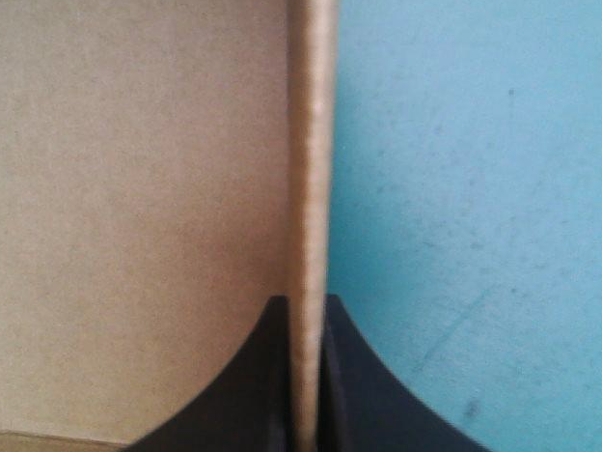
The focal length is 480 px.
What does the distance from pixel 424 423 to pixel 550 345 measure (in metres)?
0.181

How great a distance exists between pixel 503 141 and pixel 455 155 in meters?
0.021

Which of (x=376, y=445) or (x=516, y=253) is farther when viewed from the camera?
(x=516, y=253)

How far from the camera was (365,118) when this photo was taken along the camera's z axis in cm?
21.8

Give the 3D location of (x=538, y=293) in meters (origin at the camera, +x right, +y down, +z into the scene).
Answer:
(0.108, 0.030, 0.220)

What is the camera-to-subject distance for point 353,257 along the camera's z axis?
226 millimetres

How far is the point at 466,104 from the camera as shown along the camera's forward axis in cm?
21.3

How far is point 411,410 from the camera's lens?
0.074 meters

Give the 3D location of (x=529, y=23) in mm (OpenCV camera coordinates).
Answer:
(99, -88, 206)

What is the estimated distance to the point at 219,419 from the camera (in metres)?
0.070

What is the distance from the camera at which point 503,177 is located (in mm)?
215

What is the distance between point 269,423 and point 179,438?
0.013 metres

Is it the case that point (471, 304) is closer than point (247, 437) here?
No

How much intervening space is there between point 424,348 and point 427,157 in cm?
8.9

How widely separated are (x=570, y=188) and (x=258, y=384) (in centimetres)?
18.9

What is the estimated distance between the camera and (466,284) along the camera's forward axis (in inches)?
8.76

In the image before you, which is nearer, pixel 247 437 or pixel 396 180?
pixel 247 437

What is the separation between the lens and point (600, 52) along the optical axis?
0.672ft

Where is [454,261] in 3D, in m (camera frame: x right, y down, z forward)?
(0.071, 0.016, 0.222)

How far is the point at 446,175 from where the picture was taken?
0.218 m

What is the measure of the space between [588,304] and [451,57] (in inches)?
4.99
